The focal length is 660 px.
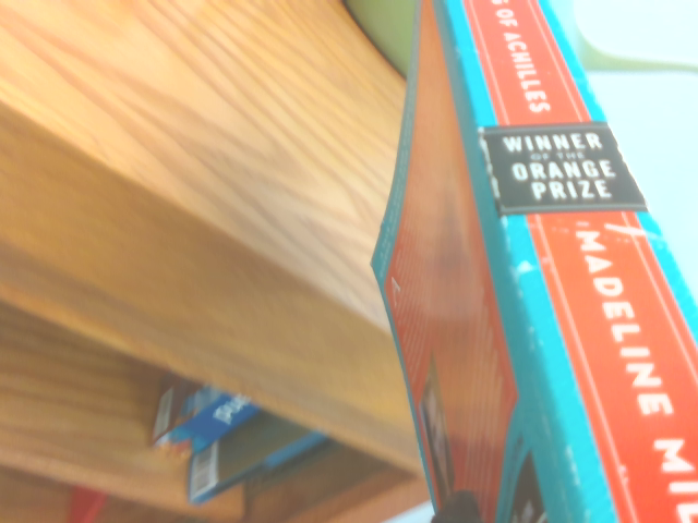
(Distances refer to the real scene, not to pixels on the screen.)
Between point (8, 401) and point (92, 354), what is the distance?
86mm

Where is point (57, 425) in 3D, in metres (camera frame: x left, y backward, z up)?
(0.225, -0.513, -0.131)

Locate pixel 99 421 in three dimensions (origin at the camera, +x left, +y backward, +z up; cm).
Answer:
(20.4, -54.3, -13.6)

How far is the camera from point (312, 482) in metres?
0.545

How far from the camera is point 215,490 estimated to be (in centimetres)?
55.2

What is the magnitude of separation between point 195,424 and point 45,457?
0.112m

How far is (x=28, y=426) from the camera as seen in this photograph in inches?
19.45

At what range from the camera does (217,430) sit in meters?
0.555

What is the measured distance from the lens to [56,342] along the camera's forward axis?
548mm

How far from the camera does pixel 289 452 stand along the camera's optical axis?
1.733ft

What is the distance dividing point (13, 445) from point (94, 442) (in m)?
0.066

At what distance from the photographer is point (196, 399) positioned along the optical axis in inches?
21.40

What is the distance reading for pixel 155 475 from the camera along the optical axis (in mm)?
554

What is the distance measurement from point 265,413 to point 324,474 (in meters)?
0.069

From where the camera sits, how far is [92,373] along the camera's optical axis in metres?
0.560

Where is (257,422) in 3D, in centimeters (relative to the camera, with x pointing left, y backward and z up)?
(7.6, -54.4, -13.8)

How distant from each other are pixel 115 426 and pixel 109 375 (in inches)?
1.78

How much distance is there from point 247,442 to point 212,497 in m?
0.061
